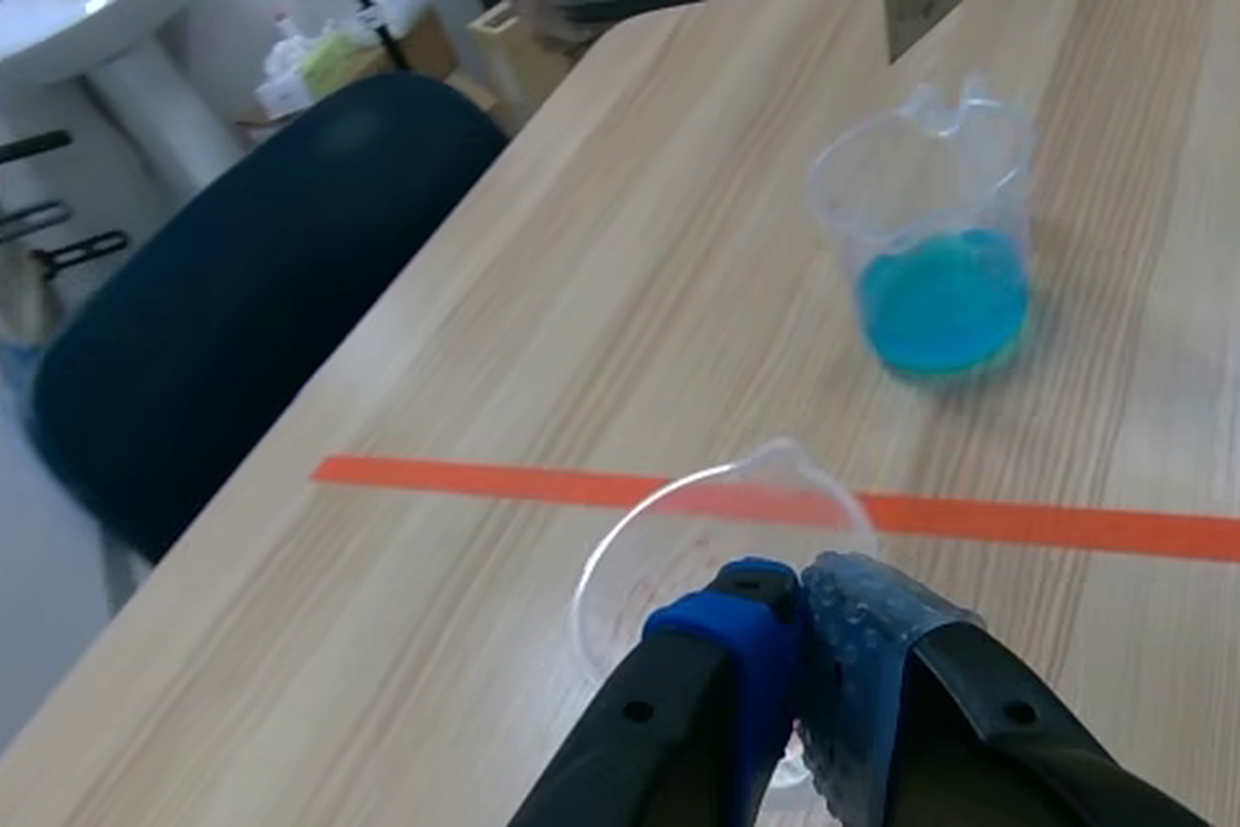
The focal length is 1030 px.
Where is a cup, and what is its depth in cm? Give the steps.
Position in the image: (921, 191)
Edge pixels: (897, 111), (1002, 357)
Span in the image = sqrt((1002 - 897)^2 + (357 - 111)^2) = 267 px
Actual span: about 11.8 cm
Depth = focal length * actual span / span in the image = 1030 * 11.8 / 267 = 45.5 cm
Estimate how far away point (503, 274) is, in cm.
64.2
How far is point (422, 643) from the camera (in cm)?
45.0
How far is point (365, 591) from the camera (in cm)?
48.5
